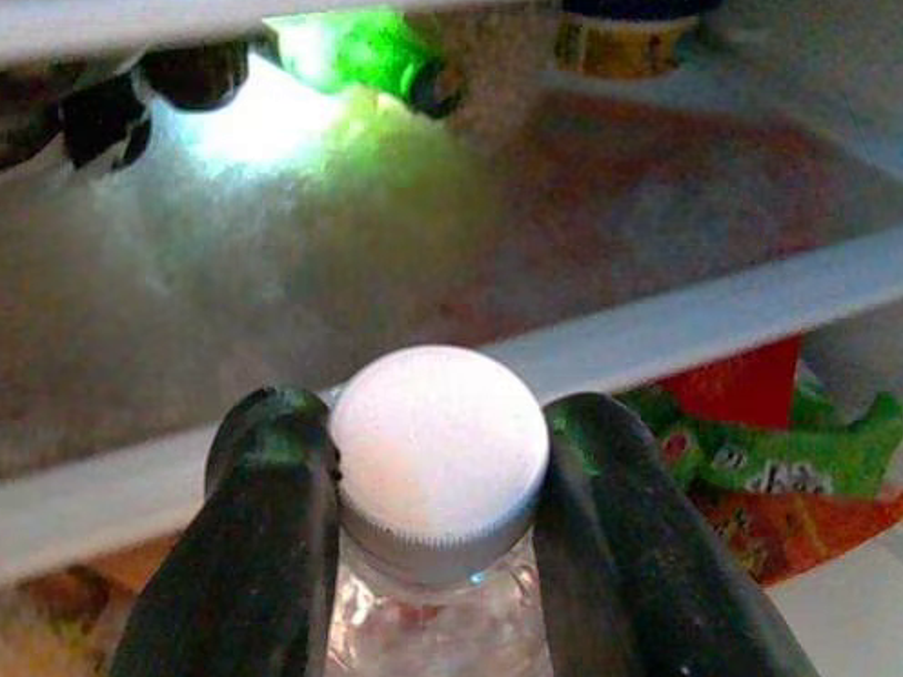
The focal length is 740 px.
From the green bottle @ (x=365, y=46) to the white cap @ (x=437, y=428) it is 37.6 cm.
